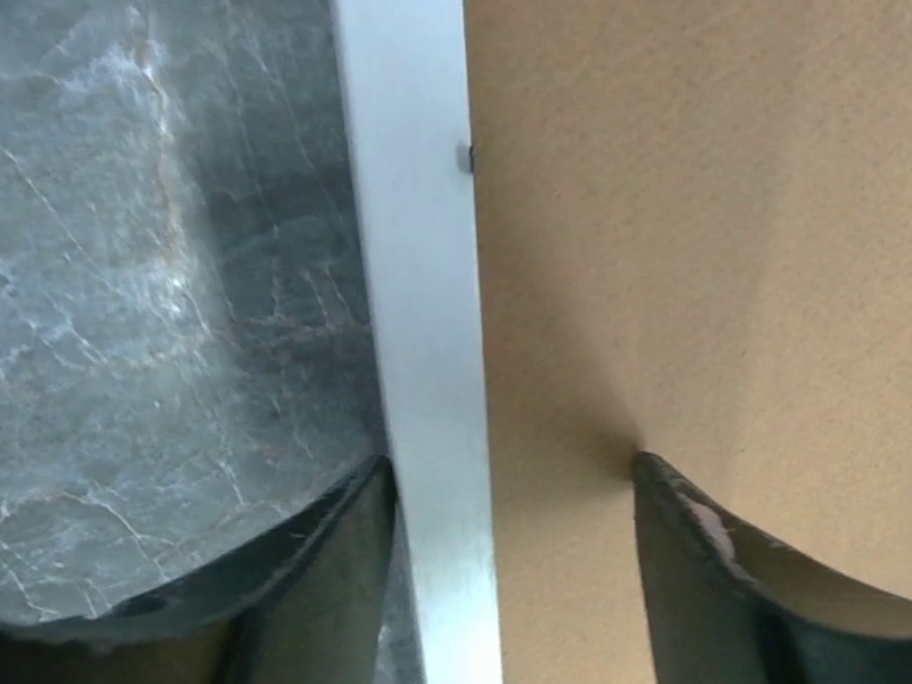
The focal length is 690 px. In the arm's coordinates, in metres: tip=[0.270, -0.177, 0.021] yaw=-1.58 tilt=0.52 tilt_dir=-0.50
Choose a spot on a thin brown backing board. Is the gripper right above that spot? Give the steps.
Thin brown backing board: at (833, 203)
Going straight down, the gripper lands at: (509, 463)
Offset right in the picture ≈ 0.069 m
Offset up in the picture ≈ 0.054 m
Picture right, in the arm's axes = (cos(yaw), sin(yaw)) = (cos(-1.58), sin(-1.58)) = (-0.009, -1.000)
Picture up, in the arm's axes = (-sin(yaw), cos(yaw)) = (1.000, -0.009)
Move = offset right × picture right + offset up × picture up = 0.069 × (-0.009, -1.000) + 0.054 × (1.000, -0.009) = (0.053, -0.069) m
Goal = tip + move = (0.270, -0.177) + (0.053, -0.069) = (0.323, -0.246) m
Distance to move = √(0.053² + (-0.069)²) = 0.087 m
Lined up (within 0.02 m)? 0.087 ≥ 0.02, so no
